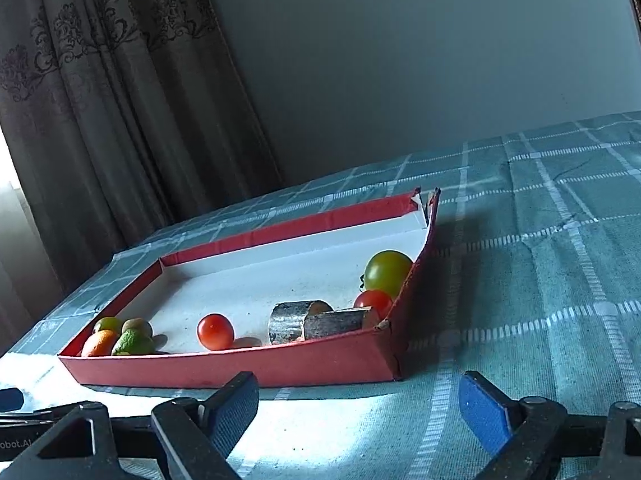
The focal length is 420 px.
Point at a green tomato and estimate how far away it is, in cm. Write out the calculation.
Position in the image: (387, 270)
Endpoints: (378, 289), (396, 250)
Apparent span = √((396 − 378)² + (289 − 250)²) = 43 px
Real span ≈ 2.8 cm
Depth = focal length × real span ÷ apparent span = 420 × 2.8 ÷ 43 = 27.3 cm
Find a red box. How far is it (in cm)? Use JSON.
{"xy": [312, 257], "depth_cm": 38.5}
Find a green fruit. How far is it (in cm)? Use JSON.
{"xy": [132, 343], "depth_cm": 29.6}
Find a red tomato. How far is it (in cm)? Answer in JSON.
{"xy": [216, 330], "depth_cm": 27.8}
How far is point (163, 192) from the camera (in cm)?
111.3
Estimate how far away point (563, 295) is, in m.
0.217
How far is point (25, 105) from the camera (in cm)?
79.1
